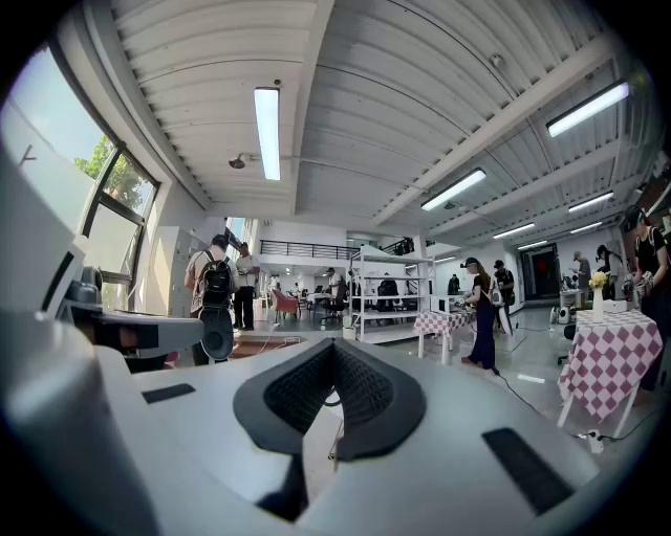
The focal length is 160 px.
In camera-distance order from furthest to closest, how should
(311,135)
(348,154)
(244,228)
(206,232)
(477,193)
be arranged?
(244,228) > (206,232) > (477,193) > (348,154) > (311,135)

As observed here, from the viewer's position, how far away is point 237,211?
292.9 cm

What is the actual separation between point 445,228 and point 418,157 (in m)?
2.66

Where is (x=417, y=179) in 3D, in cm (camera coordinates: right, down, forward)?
(130.5, -138.7, 221.9)

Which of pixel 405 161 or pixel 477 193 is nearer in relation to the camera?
pixel 405 161

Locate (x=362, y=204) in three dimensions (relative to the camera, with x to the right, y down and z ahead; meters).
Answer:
(0.525, -1.254, 3.131)

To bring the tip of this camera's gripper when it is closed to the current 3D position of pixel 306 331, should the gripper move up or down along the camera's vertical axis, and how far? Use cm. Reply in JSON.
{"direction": "down", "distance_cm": 128.7}

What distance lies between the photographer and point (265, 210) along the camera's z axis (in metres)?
3.03

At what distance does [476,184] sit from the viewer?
6.837 feet

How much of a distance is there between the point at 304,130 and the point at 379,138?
0.88m

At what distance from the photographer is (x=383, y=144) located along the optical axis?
1.67 metres

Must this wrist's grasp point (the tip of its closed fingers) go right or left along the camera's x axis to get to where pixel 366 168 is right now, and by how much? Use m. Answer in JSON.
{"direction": "right", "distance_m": 0.443}

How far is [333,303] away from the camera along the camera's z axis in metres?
4.23

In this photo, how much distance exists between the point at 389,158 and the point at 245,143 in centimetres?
190.8

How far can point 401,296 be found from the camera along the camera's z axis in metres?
3.07

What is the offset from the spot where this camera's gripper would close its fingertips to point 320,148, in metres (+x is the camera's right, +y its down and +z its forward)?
(-0.202, -1.554, 1.650)

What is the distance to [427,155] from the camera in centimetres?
173.1

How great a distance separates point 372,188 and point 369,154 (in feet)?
2.62

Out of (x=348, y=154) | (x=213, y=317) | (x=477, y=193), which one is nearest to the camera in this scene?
(x=213, y=317)

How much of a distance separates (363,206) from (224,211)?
296.1cm

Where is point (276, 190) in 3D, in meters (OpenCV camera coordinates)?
(-1.098, -1.374, 2.631)

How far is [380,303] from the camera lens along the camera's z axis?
12.141ft

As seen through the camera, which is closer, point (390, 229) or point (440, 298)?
point (440, 298)

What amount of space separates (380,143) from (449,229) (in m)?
3.18

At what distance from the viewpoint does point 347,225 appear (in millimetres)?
3566

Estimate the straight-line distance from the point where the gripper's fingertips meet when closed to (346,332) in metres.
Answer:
3.07

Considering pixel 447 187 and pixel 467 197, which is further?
pixel 467 197
